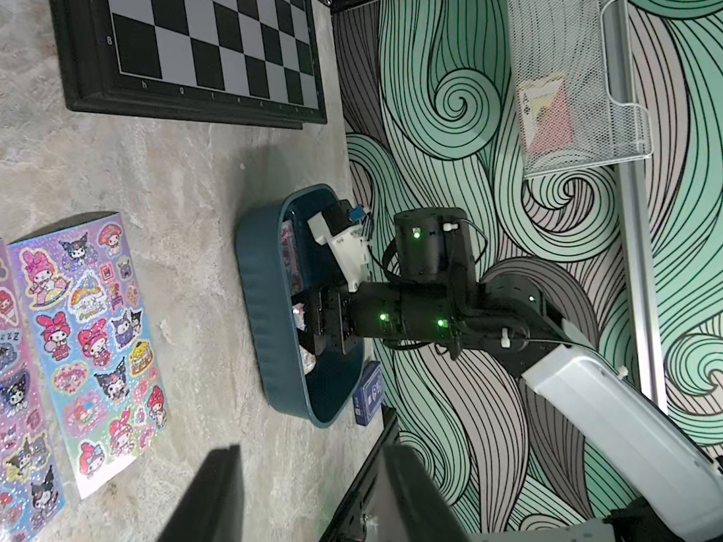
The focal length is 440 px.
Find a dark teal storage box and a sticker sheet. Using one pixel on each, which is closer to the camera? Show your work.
Dark teal storage box: at (300, 386), depth ≈ 45.1 cm
Sticker sheet: at (76, 271), depth ≈ 31.3 cm
Comparison: 31.3 < 45.1
Closer: sticker sheet
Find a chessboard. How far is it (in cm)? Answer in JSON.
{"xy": [181, 10], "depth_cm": 38.2}
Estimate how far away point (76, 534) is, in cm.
30.0
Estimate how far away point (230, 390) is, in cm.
45.0
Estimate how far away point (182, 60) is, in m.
0.376
